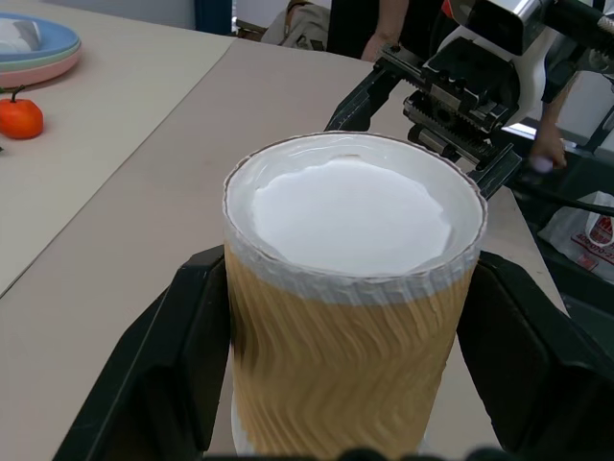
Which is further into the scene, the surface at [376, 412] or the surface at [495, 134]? surface at [495, 134]
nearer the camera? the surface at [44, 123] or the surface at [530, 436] surface at [530, 436]
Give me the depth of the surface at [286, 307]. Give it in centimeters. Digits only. 6.7
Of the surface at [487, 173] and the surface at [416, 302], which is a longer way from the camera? surface at [487, 173]
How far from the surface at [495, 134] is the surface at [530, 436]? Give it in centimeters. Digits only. 16.8
